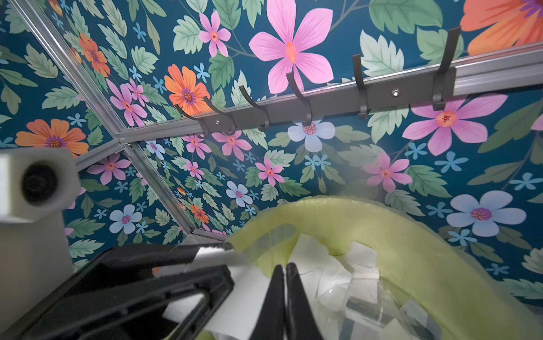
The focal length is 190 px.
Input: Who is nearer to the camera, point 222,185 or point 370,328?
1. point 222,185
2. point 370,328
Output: 2.
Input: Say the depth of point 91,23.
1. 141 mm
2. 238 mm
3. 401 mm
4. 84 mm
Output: 3.
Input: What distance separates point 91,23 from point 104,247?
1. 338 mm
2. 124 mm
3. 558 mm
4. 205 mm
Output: 3.
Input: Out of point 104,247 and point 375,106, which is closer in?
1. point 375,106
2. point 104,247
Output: 1.
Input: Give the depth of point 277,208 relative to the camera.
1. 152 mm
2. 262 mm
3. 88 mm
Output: 2.
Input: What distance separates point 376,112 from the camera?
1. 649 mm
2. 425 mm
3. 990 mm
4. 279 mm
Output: 4.
